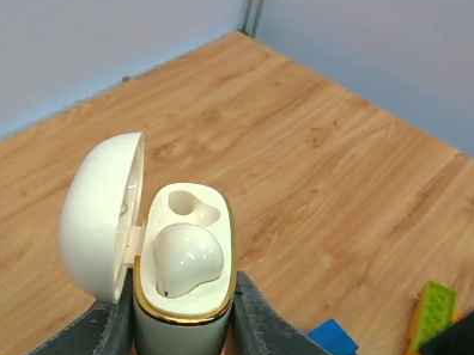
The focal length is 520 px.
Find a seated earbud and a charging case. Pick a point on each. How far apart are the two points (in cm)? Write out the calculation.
Seated earbud: at (184, 249), depth ≈ 10.8 cm
Charging case: at (107, 243), depth ≈ 10.2 cm
Gap across the image ≈ 1.5 cm
Depth gap = 10.8 - 10.2 = 0.6 cm
Total distance = √(gap across the image² + depth gap²) = √(1.5² + 0.6²) = 1.6 cm
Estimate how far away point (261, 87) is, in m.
0.84
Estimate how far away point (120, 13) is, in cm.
73.8
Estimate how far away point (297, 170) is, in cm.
71.3
